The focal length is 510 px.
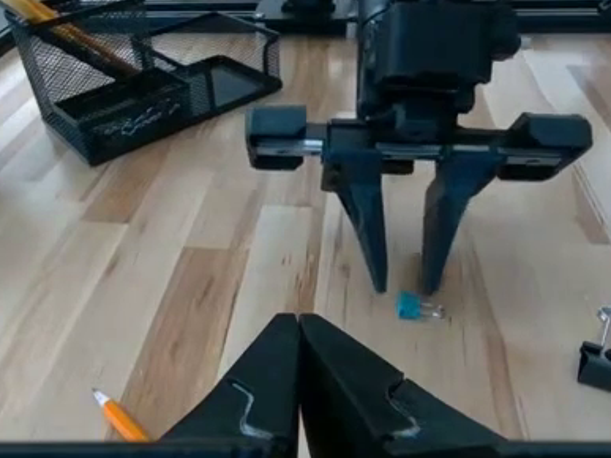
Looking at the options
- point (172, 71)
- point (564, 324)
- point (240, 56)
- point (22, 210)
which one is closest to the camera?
point (564, 324)

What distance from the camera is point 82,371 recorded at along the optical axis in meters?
0.250

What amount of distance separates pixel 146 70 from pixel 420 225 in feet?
0.938

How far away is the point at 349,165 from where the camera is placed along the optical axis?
27.2 cm

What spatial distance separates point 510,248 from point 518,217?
34 mm

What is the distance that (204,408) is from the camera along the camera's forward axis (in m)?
0.063

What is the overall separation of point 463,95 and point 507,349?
13.1 centimetres

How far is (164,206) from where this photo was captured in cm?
36.1

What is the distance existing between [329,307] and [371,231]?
0.160 ft

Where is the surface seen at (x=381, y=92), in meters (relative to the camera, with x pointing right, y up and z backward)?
(0.038, 0.070, -0.271)

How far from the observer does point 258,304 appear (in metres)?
0.289

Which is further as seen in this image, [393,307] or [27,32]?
[27,32]

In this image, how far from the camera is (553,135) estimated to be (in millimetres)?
272

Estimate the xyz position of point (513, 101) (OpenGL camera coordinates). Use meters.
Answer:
(0.185, 0.113, -0.479)

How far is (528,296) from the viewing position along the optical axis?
0.295 meters

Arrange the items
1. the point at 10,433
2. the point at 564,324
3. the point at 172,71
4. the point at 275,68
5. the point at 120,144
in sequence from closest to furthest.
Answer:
the point at 10,433
the point at 564,324
the point at 120,144
the point at 172,71
the point at 275,68

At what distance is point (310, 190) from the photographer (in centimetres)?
37.6

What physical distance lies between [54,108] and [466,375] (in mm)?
374

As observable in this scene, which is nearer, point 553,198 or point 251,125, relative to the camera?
point 251,125

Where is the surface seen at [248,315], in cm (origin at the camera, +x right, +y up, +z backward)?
(-3.2, -4.8, -28.2)

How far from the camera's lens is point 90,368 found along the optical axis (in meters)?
0.251

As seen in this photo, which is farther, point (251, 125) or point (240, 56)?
point (240, 56)

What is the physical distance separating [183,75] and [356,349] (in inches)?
15.85
